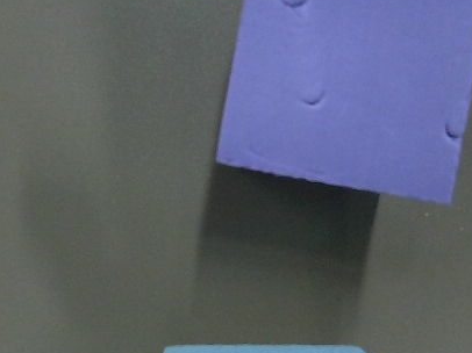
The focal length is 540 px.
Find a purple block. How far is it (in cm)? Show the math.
Location: (350, 92)
Edges: (237, 43), (471, 87)
Size in pixels = √((471 − 237)² + (87 − 43)²) = 238 px
Real size ≈ 6.0 cm
Depth = focal length × real size ÷ size in pixels = 540 × 6.0 ÷ 238 = 13.6 cm
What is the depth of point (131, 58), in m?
0.192
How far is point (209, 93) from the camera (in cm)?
19.3
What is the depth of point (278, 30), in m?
0.134
